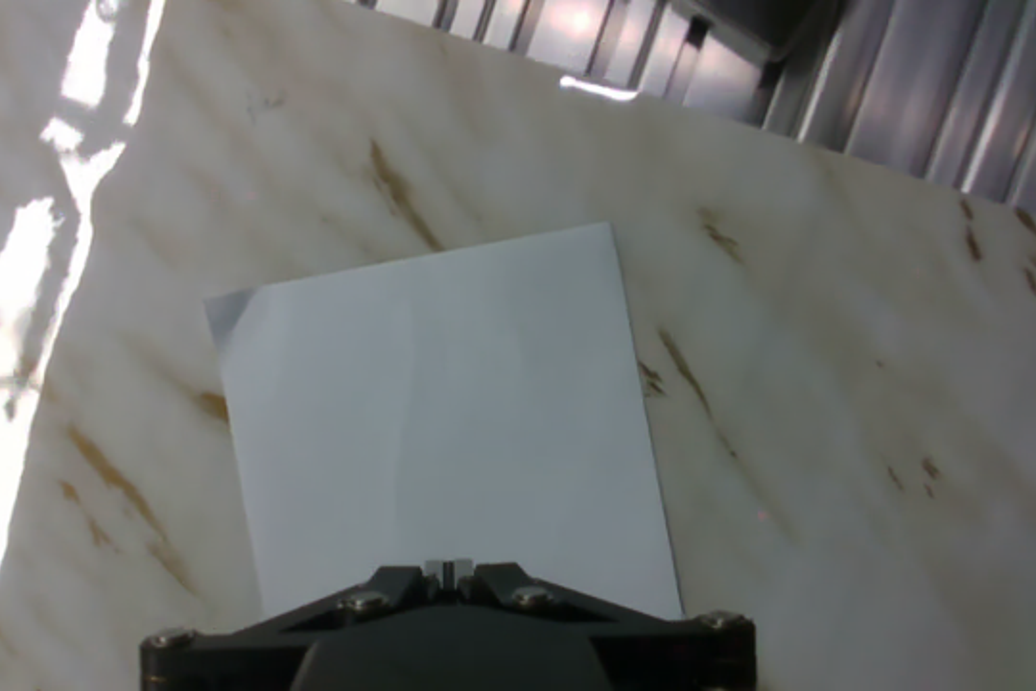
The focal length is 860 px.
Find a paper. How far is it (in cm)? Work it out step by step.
Position in the image: (434, 390)
Endpoints: (243, 492), (645, 419)
Span in pixels = sqrt((645 - 243)**2 + (492 - 419)**2) = 409 px
Physical span ~ 20.8 cm
Distance = focal length * physical span / span in pixels = 860 * 20.8 / 409 = 43.7 cm
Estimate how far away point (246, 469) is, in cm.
44.7
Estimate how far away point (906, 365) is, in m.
0.41
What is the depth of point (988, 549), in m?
0.41
